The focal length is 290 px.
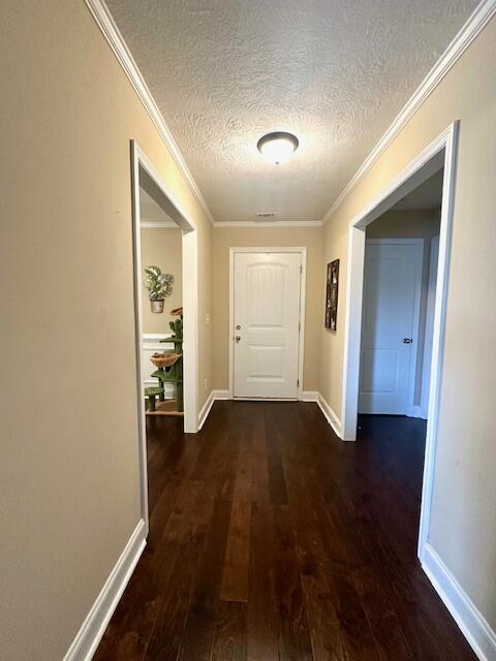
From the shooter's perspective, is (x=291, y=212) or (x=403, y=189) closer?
(x=403, y=189)

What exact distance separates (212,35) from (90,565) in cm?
213

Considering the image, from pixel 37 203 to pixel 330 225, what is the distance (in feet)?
10.2

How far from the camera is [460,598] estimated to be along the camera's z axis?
1174mm

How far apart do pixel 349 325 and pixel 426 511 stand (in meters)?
1.54

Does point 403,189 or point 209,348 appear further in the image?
point 209,348

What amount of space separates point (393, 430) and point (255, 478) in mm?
1700

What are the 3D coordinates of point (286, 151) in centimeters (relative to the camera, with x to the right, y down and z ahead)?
(26, -119, 191)

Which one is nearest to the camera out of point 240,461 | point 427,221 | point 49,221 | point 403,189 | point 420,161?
point 49,221

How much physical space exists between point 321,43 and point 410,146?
28.4 inches

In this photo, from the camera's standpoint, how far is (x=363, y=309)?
3264 millimetres

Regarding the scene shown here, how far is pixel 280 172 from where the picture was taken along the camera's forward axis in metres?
2.35

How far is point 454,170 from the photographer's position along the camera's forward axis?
1.22 metres

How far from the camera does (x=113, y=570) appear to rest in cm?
124

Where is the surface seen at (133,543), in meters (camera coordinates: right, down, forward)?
(-0.57, 1.06, 1.43)

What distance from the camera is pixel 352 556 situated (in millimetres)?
1481

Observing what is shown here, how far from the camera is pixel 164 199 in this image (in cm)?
190

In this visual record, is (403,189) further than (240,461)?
No

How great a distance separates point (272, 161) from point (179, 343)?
2258 mm

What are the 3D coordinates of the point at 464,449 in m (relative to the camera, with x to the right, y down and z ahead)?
(0.89, 0.49, 1.18)

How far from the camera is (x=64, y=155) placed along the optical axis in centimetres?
91

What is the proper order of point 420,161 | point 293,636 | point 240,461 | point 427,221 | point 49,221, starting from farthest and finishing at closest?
point 427,221 → point 240,461 → point 420,161 → point 293,636 → point 49,221

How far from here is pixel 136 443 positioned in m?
1.50
